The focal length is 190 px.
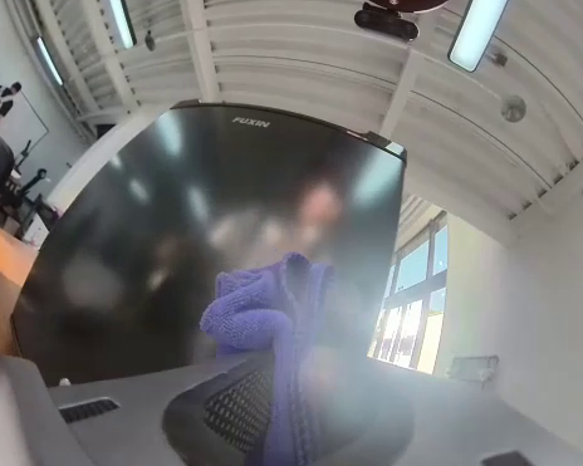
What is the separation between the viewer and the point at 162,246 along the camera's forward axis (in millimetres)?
142

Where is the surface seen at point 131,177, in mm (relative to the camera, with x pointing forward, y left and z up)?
(188, 192, 71)

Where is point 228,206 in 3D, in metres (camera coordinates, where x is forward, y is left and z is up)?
(0.164, 0.056, 0.024)

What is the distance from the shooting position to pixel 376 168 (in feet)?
0.664

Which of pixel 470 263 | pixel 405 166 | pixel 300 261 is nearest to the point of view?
pixel 300 261

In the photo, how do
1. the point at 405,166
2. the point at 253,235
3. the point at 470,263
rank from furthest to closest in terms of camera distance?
the point at 470,263, the point at 405,166, the point at 253,235

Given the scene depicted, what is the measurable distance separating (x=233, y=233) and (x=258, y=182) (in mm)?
58

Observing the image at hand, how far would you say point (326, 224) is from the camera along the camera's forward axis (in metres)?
0.161

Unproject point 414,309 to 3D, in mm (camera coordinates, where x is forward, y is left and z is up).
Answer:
(3563, -2736, -1655)

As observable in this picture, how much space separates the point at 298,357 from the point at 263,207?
12.2cm

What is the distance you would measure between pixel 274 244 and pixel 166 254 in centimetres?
9.0

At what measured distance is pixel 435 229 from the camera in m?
4.021

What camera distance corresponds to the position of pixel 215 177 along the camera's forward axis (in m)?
0.182

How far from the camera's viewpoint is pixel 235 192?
17.2cm

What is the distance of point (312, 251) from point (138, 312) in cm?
14.4

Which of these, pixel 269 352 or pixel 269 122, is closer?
pixel 269 352

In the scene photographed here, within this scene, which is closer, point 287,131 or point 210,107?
point 287,131

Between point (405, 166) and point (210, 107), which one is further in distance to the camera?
point (210, 107)

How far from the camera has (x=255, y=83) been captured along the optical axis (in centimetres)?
176.4

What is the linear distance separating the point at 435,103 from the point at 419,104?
14.5 cm

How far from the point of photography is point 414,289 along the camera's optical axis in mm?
3971

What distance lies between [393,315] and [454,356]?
2.801 metres

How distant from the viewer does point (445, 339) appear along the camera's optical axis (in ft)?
6.502
